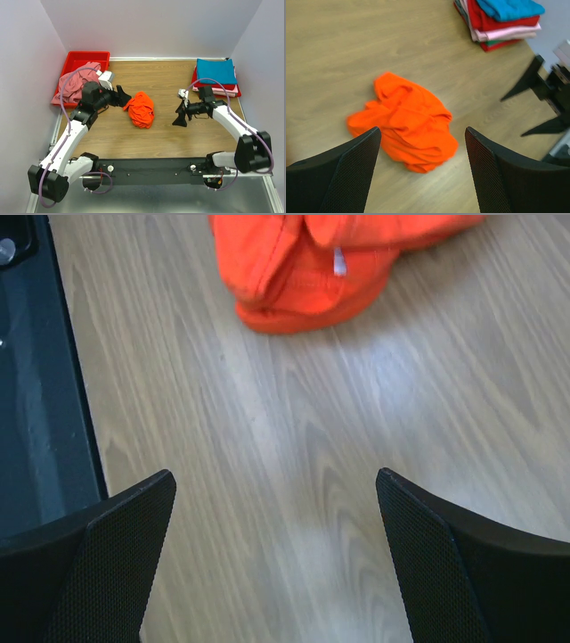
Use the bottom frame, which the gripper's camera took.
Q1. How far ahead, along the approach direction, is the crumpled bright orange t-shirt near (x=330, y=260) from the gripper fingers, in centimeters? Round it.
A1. 14 cm.

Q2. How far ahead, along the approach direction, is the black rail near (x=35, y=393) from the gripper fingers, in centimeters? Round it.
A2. 17 cm.

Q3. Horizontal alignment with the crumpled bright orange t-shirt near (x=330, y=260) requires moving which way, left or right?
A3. Right.

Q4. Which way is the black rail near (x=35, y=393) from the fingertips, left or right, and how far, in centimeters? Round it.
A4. Left by 24 cm.

